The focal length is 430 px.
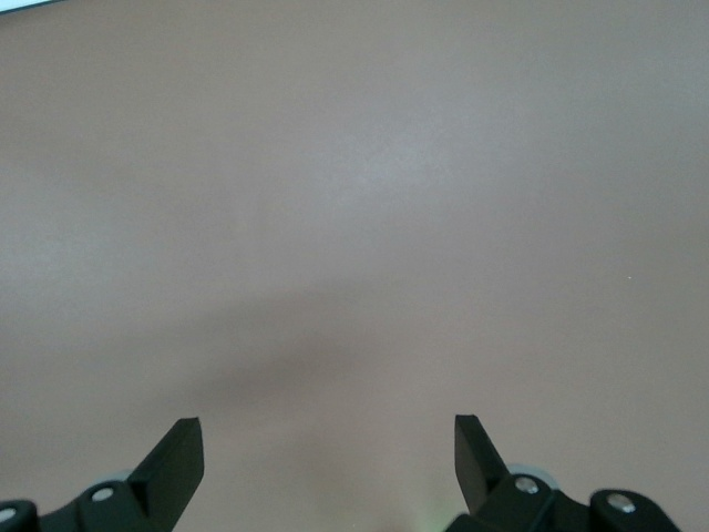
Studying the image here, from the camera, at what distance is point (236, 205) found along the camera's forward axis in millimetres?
634

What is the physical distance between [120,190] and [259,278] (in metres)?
0.24

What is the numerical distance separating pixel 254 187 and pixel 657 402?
71.0cm

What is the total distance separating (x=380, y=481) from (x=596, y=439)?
1.147 ft

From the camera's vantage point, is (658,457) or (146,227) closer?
(146,227)

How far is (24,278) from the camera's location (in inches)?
25.25

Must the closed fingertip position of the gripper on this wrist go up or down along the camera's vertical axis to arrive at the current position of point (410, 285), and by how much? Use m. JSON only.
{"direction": "up", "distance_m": 0.033}

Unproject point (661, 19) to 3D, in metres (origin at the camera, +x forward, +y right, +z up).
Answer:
(0.616, 0.441, 0.360)

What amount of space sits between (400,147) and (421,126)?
0.04 m

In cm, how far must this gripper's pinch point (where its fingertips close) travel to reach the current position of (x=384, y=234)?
49.3

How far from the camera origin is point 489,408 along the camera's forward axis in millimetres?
667

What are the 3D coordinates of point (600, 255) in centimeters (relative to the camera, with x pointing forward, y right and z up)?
(64.9, 37.1, 1.9)

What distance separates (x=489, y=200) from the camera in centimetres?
63.9

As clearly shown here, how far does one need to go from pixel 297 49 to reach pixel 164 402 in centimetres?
57.0

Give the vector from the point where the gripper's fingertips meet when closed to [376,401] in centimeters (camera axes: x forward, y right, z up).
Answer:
(50.2, 4.0, -14.9)

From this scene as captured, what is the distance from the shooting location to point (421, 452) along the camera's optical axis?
0.67m

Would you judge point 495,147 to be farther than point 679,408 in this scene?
No

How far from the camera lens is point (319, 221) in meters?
0.64

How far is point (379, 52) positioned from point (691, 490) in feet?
2.76

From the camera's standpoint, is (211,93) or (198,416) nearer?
(211,93)

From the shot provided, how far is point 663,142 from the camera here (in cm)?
63.3

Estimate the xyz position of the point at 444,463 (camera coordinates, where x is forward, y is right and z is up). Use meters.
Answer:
(0.676, 0.138, -0.311)

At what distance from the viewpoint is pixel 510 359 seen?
661 millimetres

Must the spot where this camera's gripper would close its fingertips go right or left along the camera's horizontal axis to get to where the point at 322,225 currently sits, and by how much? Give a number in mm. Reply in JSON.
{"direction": "left", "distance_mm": 40}

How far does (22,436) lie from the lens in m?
0.67
